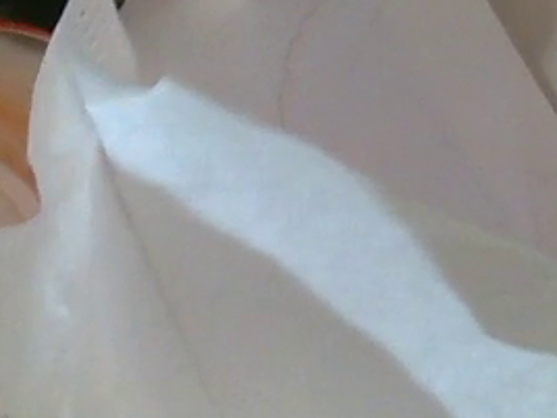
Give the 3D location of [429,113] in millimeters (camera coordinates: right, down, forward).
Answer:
(100, -63, 542)

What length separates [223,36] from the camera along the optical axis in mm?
448

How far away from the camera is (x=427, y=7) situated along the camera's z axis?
0.599 meters

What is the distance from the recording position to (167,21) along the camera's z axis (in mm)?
427

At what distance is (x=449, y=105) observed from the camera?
561mm

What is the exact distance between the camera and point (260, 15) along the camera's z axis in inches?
18.75

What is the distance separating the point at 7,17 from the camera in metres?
0.360

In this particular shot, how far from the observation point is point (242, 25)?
46.1 cm

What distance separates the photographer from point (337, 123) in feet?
1.563

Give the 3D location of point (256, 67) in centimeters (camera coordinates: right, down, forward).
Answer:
(-1.2, -7.7, 45.4)

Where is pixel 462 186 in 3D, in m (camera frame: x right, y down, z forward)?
(0.120, -0.014, 0.530)

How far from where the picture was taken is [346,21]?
52.6 cm
